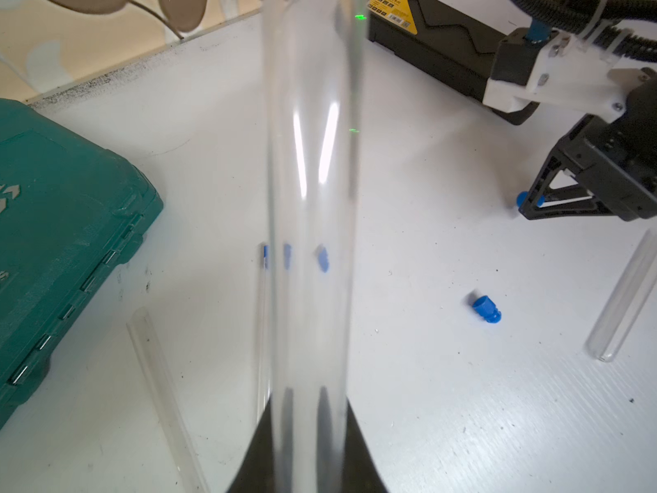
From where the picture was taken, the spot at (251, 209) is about 0.28 metres away.
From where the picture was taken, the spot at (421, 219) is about 0.29 metres away.
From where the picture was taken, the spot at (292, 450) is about 0.07 metres away.
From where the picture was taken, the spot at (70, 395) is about 0.21 metres away.
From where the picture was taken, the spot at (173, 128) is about 0.30 metres away.
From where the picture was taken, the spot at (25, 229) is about 0.20 metres away.
